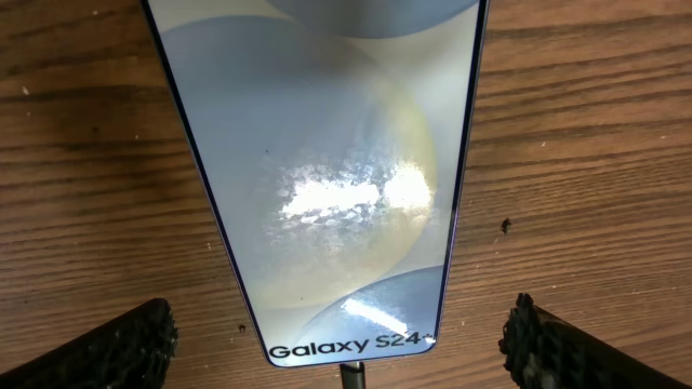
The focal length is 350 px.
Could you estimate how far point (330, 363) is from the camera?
155 mm

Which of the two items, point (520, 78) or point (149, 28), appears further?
point (520, 78)

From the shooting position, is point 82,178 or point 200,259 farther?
point 200,259

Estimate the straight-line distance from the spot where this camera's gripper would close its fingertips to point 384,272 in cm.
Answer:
3.3

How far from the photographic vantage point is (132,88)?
0.09 metres

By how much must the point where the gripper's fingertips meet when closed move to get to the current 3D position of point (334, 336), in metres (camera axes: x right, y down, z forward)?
(-0.004, 0.024, 0.048)

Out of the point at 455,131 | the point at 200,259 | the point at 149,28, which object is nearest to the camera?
the point at 149,28

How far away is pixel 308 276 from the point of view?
4.84 inches

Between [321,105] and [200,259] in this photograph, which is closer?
[321,105]

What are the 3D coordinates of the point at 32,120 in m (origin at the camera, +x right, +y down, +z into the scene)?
(-0.083, -0.020, 0.092)

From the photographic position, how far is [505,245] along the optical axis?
0.444 feet

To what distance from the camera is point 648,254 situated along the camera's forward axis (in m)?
0.15

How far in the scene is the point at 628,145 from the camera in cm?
11.4

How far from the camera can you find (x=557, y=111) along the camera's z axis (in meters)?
0.10

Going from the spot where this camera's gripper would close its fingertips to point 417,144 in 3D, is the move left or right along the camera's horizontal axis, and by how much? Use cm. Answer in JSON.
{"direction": "right", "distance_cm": 2.1}

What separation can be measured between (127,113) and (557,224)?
5.79 inches

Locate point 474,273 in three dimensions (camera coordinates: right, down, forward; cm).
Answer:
(5.2, 3.2, 14.3)

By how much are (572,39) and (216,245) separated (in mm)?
125

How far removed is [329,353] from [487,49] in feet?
0.42

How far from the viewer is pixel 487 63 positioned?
3.71 inches

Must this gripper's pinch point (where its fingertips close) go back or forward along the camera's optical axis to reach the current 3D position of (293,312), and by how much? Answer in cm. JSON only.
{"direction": "forward", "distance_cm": 3.8}

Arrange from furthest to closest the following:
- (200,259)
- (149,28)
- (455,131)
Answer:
(200,259) → (455,131) → (149,28)

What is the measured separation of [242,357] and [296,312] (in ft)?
0.17

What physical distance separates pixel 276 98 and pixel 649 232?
0.15 m

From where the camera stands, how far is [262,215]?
0.349 feet

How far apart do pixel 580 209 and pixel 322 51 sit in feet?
0.36

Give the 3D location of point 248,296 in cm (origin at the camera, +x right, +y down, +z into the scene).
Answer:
(-3.6, 3.7, 12.7)
